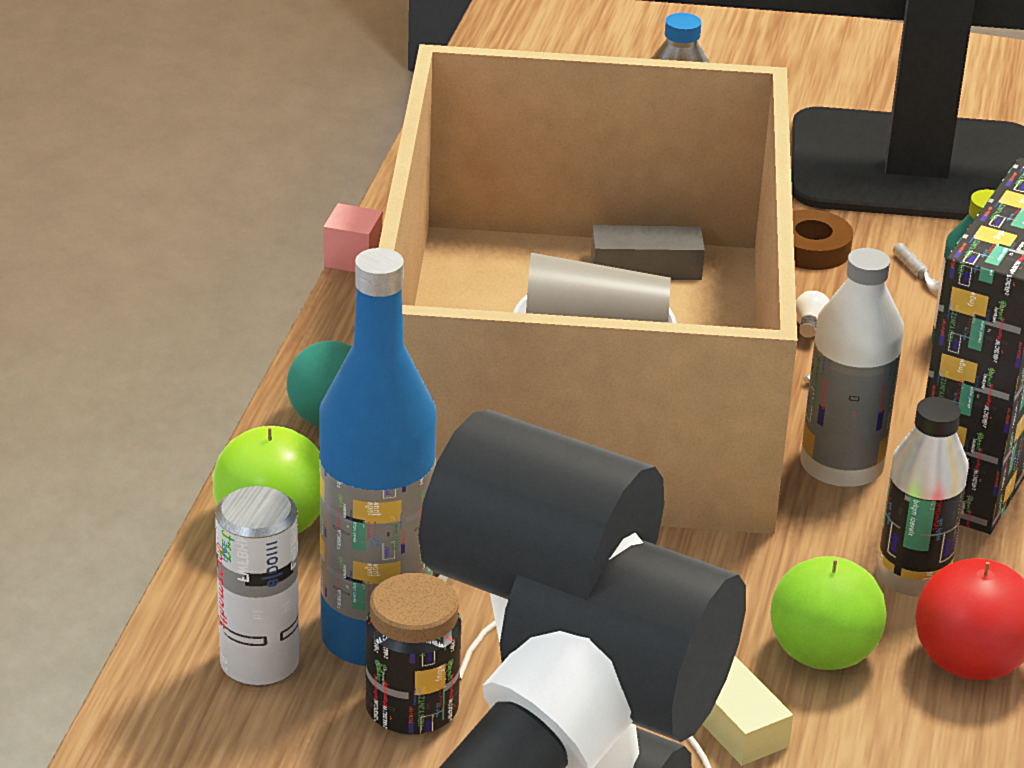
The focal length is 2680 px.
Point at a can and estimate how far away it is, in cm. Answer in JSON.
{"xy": [257, 585], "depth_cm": 174.2}
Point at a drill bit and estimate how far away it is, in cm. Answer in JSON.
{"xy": [915, 267], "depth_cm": 224.2}
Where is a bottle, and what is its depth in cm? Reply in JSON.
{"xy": [372, 459], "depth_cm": 171.7}
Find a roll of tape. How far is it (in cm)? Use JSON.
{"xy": [825, 242], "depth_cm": 225.2}
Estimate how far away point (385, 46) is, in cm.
421.5
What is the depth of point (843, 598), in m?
1.789
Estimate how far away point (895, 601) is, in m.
1.895
